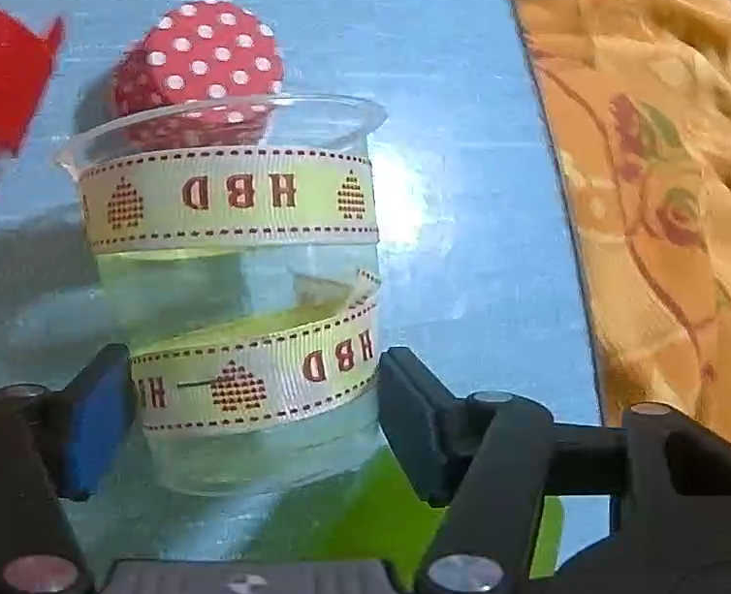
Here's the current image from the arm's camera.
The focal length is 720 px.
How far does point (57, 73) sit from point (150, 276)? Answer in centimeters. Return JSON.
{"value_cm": 10.7}

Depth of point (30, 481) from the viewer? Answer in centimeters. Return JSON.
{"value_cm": 7.2}

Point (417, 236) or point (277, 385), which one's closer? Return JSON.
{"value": "point (277, 385)"}

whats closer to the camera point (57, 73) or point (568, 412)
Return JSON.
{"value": "point (57, 73)"}

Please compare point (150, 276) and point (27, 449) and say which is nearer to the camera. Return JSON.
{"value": "point (27, 449)"}

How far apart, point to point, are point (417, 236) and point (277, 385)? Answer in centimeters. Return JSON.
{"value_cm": 12.1}

